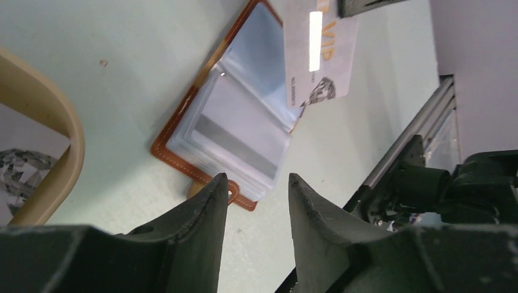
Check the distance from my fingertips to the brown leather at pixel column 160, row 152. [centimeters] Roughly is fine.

The gap is 7 centimeters.

